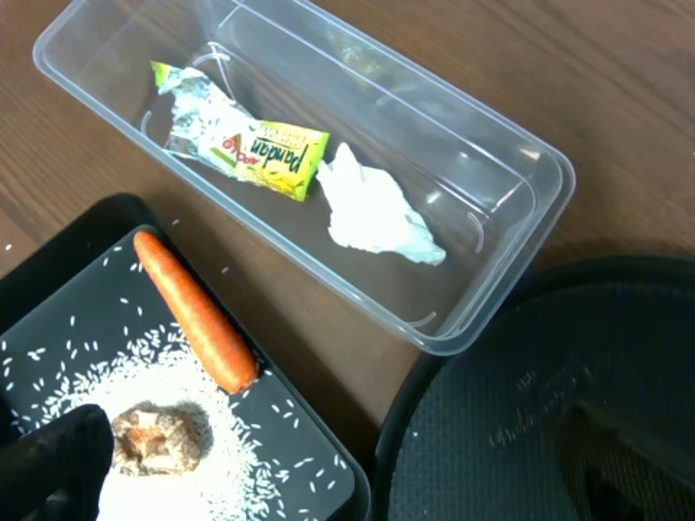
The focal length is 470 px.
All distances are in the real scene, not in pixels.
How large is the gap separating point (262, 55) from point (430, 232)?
0.199 metres

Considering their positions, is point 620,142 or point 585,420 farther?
point 620,142

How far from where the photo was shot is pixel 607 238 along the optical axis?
0.339m

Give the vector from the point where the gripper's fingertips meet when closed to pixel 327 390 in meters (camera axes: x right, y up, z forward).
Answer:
(-0.009, -0.054, 0.224)

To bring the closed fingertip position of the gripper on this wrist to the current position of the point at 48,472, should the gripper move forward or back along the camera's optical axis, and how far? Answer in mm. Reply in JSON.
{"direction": "back", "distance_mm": 22}

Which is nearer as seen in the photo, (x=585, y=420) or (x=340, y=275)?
(x=585, y=420)

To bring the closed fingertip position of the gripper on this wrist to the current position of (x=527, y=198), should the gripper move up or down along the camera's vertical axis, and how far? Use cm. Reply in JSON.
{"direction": "up", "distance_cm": 7.1}

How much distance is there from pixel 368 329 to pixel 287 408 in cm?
7.6

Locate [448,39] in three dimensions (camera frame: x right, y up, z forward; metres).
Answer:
(0.082, 0.181, 0.386)

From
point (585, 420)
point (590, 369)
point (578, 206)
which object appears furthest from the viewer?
point (578, 206)

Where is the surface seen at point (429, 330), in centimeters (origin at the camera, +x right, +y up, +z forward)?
(5.6, -4.9, 32.7)

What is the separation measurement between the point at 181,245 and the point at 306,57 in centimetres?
16.8

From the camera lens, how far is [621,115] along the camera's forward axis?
0.364m

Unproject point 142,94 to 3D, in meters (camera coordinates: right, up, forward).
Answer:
(-0.167, 0.135, 0.377)

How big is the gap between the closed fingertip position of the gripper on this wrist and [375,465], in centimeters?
22.5

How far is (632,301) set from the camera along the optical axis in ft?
1.052

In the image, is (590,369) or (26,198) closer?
(590,369)

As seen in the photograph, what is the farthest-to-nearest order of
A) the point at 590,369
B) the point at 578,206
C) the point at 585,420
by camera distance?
1. the point at 578,206
2. the point at 590,369
3. the point at 585,420

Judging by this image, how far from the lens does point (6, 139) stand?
380mm

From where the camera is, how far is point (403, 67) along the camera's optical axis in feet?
0.943

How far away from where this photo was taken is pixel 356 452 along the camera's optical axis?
30.8 centimetres

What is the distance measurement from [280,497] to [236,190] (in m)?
0.217

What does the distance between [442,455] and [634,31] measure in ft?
1.191

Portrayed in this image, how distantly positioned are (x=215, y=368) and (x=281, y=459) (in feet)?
0.240

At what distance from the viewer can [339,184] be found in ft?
1.064

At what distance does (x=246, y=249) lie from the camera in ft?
1.139

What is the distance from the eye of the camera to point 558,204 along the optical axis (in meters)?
0.249
